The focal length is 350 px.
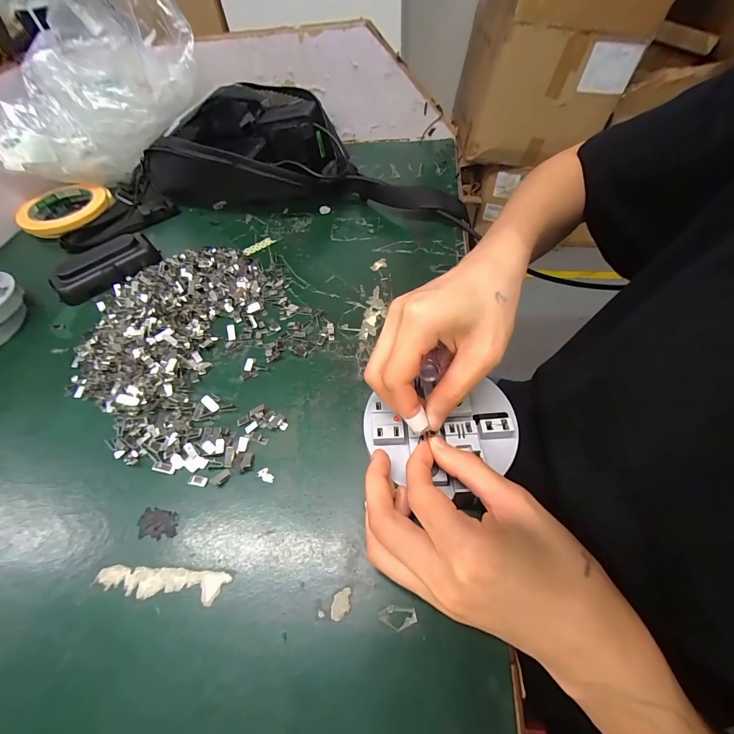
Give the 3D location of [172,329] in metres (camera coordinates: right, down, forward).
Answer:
(-0.176, -0.034, 0.315)

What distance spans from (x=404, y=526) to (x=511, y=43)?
130.6cm

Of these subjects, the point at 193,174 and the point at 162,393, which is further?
the point at 193,174

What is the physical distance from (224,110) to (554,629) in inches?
23.32

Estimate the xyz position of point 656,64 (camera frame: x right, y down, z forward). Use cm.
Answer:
(91.4, -95.4, 109.5)

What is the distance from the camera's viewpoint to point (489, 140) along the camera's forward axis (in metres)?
1.153

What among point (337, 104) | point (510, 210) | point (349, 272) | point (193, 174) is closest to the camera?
point (510, 210)

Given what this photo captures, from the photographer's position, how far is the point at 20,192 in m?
0.460

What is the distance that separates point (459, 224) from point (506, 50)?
3.226 ft

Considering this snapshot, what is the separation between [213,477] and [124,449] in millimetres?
78

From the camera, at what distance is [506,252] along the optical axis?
0.227 metres

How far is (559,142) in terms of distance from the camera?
115.3 centimetres

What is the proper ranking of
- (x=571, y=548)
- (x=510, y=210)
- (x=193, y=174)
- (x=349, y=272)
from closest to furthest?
(x=571, y=548) → (x=510, y=210) → (x=349, y=272) → (x=193, y=174)

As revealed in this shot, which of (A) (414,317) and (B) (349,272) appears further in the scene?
(B) (349,272)

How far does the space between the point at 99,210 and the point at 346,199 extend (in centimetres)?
32.6

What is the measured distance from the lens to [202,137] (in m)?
0.424

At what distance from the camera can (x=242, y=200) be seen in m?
0.451

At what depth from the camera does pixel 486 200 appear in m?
1.380

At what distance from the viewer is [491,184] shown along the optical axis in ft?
4.334

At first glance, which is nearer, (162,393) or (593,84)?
(162,393)

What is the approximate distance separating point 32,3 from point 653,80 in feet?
6.373

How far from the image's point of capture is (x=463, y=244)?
0.376 meters

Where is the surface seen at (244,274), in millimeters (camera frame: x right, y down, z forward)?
(-126, -95, 357)
